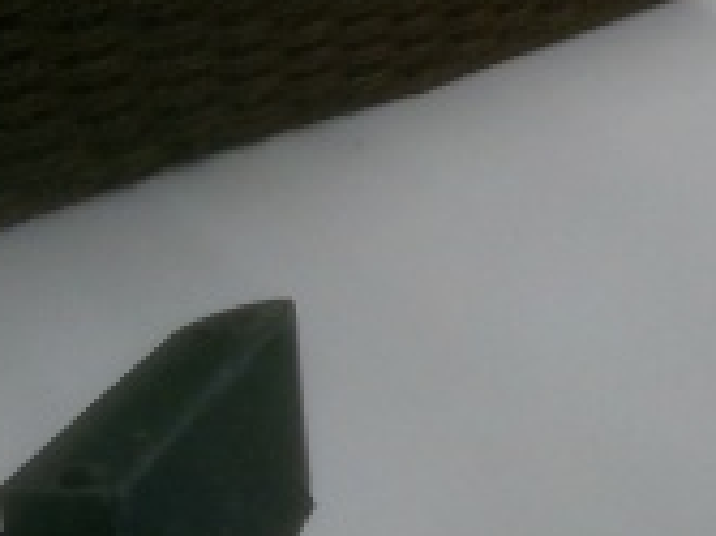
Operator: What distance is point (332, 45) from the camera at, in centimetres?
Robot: 39.3 centimetres
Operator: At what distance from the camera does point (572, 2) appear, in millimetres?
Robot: 446 millimetres
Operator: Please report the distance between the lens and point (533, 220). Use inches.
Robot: 13.1 inches
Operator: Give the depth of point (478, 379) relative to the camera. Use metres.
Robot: 0.271 metres
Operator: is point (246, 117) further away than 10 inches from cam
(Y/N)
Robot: Y
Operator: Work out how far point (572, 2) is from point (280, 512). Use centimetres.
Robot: 40.0 centimetres
